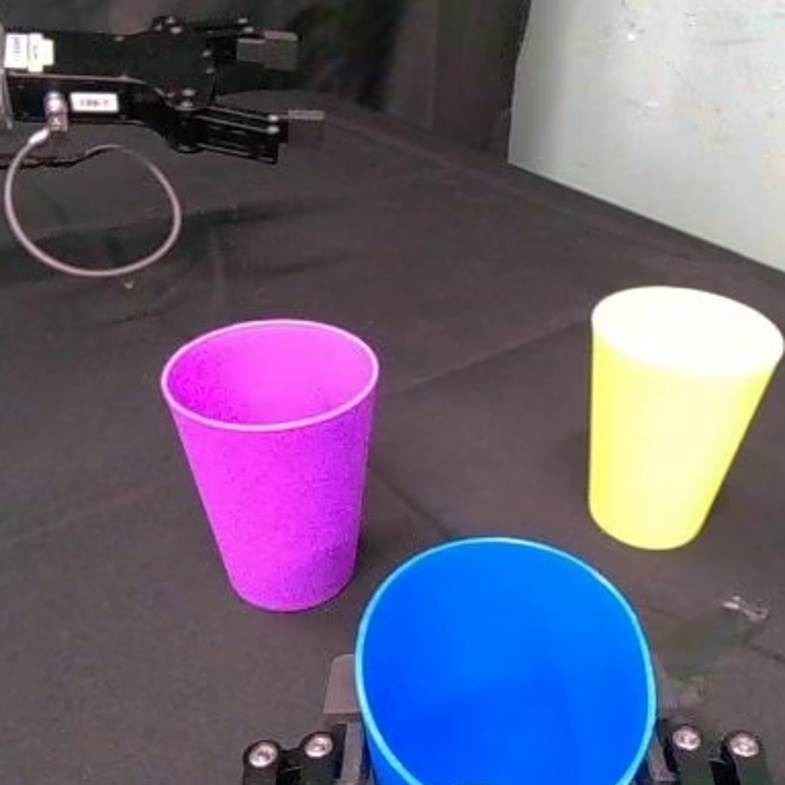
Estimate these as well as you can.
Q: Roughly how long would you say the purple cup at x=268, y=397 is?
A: Around 9.4cm
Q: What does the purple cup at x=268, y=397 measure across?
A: Around 5.4cm
